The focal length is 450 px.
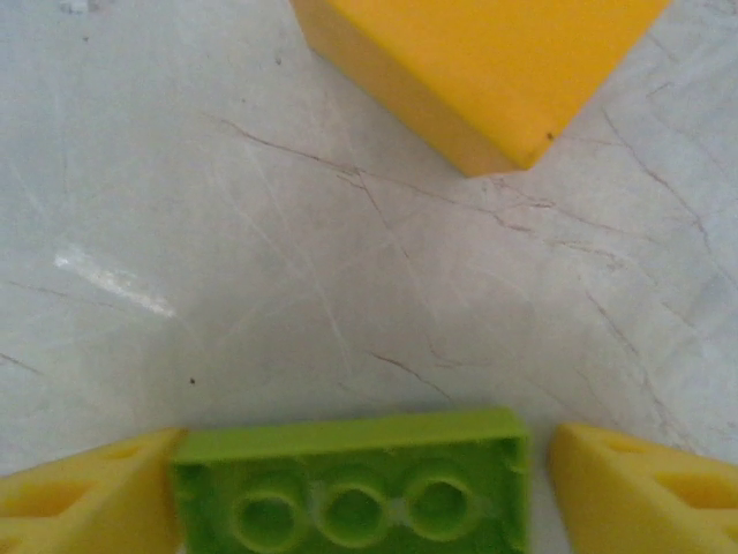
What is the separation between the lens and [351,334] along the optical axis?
89 millimetres

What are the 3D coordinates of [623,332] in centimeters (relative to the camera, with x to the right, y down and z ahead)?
(5.1, 1.1, 8.9)

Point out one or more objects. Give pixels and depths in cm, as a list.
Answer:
- long lime-green lego [351,486]: 8.0 cm

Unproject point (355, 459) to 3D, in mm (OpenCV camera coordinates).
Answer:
(-1, 34, 84)

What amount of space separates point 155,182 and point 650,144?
92 mm

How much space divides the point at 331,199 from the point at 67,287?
0.179ft

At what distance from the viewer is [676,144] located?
0.082 m

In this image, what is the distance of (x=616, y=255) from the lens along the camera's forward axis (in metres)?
0.086

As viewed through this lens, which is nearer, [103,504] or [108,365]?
[103,504]

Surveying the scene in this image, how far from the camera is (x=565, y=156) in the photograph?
82 millimetres

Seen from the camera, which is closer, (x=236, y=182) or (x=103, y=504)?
(x=103, y=504)

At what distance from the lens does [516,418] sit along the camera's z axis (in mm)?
82

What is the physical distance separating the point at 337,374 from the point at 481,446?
0.030 meters

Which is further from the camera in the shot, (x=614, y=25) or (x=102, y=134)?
(x=102, y=134)

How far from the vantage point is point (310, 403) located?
0.092 meters

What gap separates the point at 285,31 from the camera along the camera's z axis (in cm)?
7.9

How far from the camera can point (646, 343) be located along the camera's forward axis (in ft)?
0.292

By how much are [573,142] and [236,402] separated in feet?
0.268
